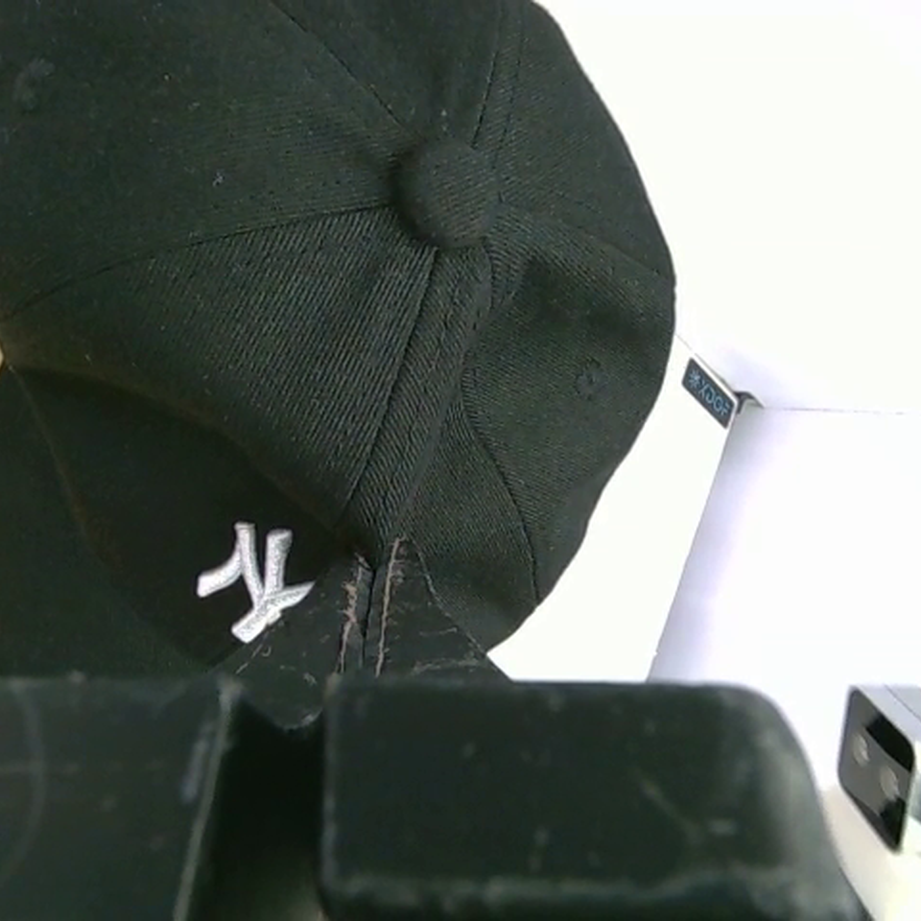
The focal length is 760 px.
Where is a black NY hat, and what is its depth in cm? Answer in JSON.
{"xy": [323, 263], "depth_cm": 13.1}
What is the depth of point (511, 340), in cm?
15.1
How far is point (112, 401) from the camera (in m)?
0.149
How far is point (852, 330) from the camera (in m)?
0.667
